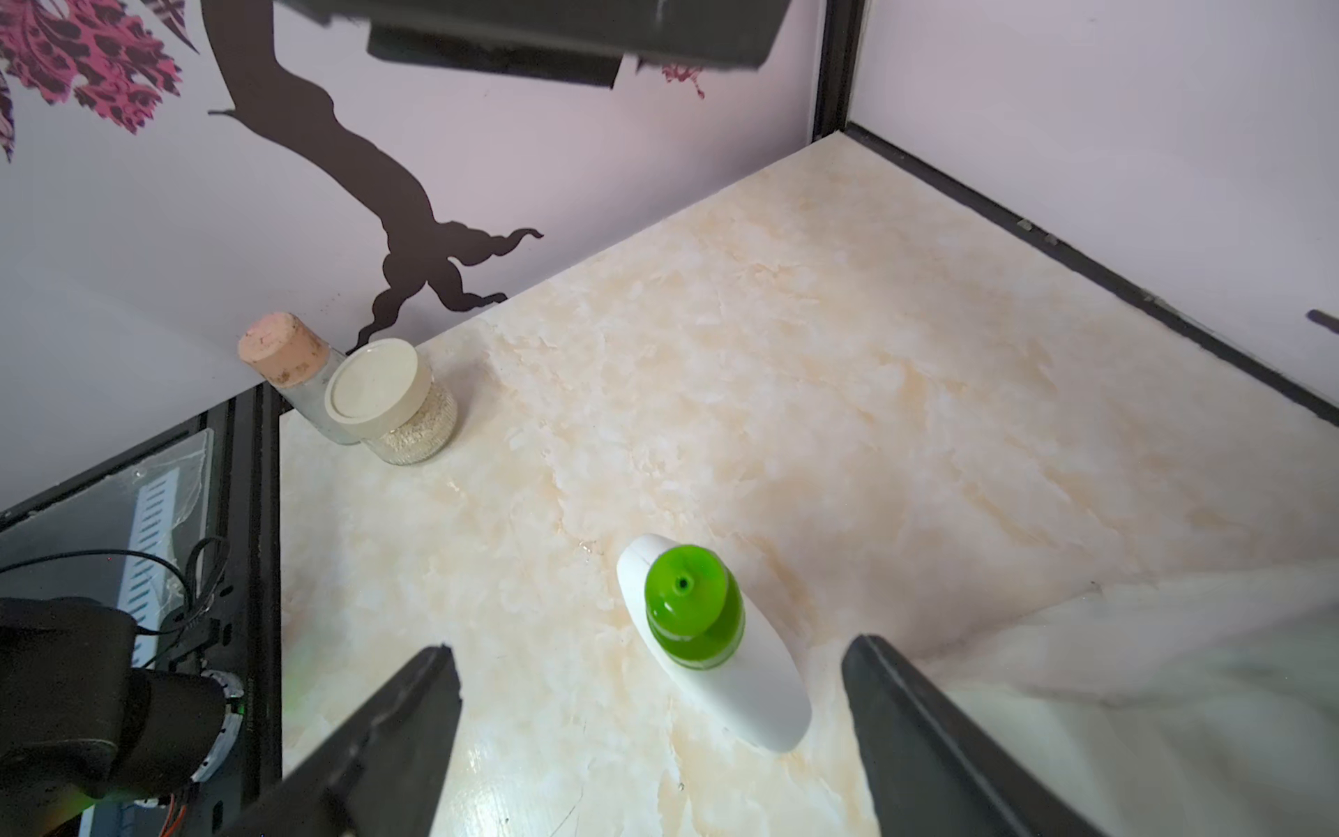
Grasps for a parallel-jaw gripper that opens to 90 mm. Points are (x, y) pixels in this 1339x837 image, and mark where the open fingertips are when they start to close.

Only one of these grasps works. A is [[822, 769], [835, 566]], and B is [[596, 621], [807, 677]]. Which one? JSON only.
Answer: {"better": "B", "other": "misses"}

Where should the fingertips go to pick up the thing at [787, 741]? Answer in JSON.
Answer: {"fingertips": [[647, 688], [739, 555]]}

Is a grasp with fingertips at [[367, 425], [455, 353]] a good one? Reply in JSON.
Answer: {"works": false, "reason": "finger_hits_object"}

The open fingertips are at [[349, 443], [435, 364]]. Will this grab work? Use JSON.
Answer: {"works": true}

